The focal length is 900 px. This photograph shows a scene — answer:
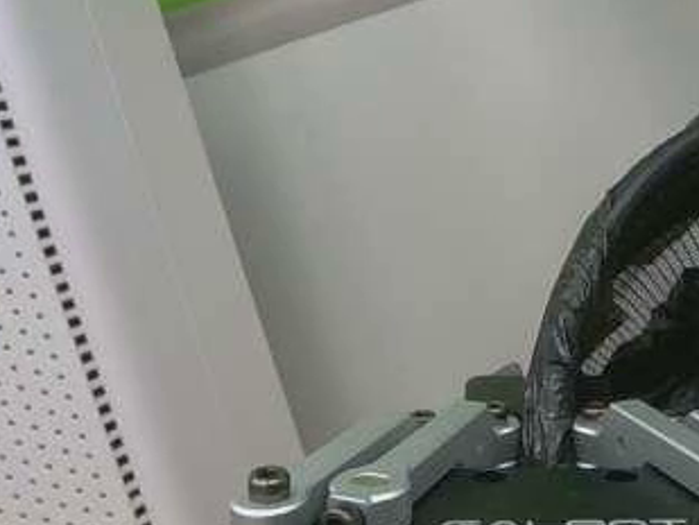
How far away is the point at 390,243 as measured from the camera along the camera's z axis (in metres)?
1.174

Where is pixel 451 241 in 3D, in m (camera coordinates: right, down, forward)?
(0.134, -0.027, 1.150)

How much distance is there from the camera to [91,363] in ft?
2.360

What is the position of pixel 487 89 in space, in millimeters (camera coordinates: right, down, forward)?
(173, -216, 1094)

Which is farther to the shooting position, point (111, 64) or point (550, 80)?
point (550, 80)

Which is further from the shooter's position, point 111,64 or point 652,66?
point 652,66

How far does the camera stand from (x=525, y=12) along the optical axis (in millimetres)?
1060

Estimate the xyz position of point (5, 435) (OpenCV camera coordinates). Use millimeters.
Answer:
(-258, 130, 740)

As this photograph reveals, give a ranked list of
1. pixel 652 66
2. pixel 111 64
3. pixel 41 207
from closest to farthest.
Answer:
pixel 41 207
pixel 111 64
pixel 652 66

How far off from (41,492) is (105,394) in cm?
9.2

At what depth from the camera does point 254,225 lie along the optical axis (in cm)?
121.8

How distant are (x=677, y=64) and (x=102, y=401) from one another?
73.8 cm

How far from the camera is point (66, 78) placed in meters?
0.733

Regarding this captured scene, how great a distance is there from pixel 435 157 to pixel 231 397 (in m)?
0.427

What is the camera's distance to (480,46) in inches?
42.70

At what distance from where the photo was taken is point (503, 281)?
1143 mm

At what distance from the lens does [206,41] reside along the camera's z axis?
117.8 centimetres

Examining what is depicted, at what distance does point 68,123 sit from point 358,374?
612mm

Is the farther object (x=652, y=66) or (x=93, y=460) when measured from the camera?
(x=652, y=66)

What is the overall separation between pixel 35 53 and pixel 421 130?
1.758 ft

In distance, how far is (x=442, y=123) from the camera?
1.119 metres

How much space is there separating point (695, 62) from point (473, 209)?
1.088 feet

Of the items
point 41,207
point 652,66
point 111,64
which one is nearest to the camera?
point 41,207
